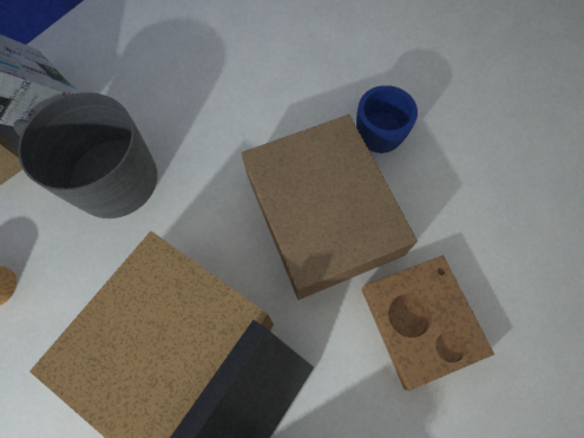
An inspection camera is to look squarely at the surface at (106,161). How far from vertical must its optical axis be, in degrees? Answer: 0 deg.
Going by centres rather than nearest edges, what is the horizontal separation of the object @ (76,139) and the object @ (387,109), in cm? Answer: 23.8 cm.
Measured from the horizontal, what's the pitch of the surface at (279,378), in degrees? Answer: 64 deg.
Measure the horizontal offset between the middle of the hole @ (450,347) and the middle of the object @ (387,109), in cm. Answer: 18.9 cm.
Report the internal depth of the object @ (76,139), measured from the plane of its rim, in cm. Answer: 6.0 cm.
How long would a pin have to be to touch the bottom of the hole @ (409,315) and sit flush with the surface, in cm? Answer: 1.3 cm.
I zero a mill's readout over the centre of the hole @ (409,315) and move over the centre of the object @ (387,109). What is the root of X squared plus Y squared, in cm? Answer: 16.4 cm.
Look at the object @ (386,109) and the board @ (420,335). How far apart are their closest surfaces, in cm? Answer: 10.1 cm.
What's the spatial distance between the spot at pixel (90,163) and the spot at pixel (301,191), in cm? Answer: 19.0 cm.
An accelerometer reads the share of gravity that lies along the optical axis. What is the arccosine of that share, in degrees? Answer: 20 deg.
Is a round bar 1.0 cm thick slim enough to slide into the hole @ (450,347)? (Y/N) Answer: Y.
